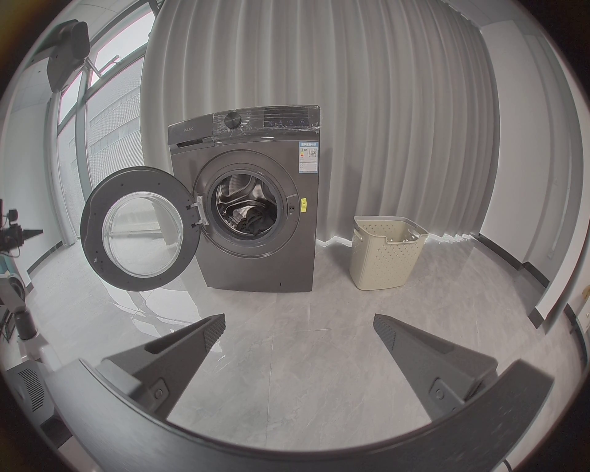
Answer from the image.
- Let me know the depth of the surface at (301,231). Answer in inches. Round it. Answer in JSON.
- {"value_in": 26}
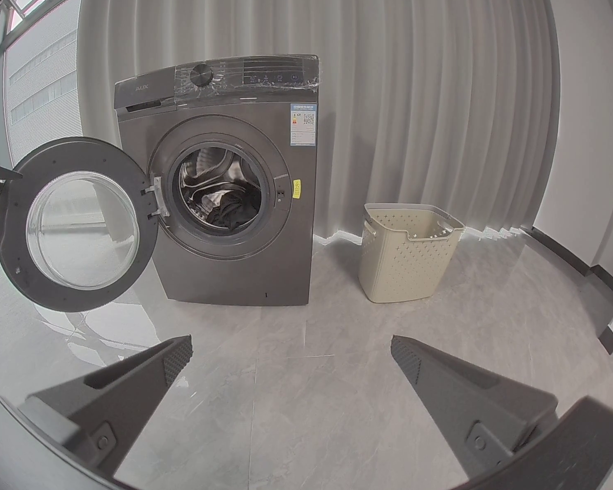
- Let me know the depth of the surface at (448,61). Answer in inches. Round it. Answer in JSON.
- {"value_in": 32}
